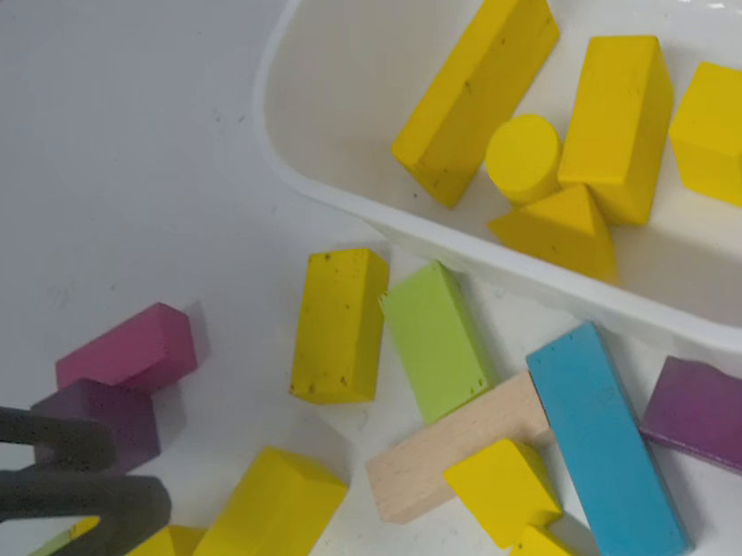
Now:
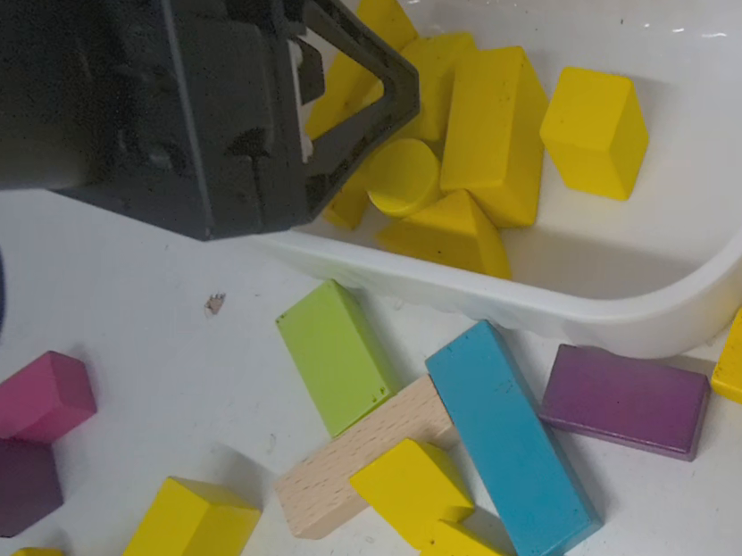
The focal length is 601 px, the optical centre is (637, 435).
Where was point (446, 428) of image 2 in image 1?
[542, 429]
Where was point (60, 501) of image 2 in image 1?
[157, 450]
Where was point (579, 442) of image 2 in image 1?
[678, 460]
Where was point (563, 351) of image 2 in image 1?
[670, 363]
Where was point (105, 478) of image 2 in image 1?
[201, 435]
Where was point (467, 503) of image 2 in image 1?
[556, 509]
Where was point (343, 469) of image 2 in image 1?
[433, 459]
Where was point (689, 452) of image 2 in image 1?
out of view
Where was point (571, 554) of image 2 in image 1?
out of view
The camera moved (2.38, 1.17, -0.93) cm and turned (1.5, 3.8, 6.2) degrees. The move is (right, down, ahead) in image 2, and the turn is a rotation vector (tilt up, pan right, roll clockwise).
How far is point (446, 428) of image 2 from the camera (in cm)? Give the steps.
In image 1: (542, 429)
Lens distortion: small
Without the rotation = (542, 429) rotated by (-1.5, -3.8, -6.2) degrees = (501, 457)
Parallax in x = 501 - 446 = 55 px
Pixels from centre = 501 - 637 = -136 px
Depth = (focal length * move right - pixels from centre * move ahead) / parallax = (601 * 2.38 - (-136) * (-0.93)) / 55 = (1430.38 - 126.48) / 55 = 1303.9 / 55 = 23.7 cm
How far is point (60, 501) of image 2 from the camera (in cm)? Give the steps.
In image 1: (157, 450)
Lens distortion: small
Without the rotation = (157, 450) rotated by (-1.5, -3.8, -6.2) degrees = (93, 524)
Parallax in x = 93 - 60 = 33 px
Pixels from centre = 93 - 637 = -544 px
Depth = (focal length * move right - pixels from centre * move ahead) / parallax = (601 * 2.38 - (-544) * (-0.93)) / 33 = (1430.38 - 505.92) / 33 = 924.46 / 33 = 28.0 cm
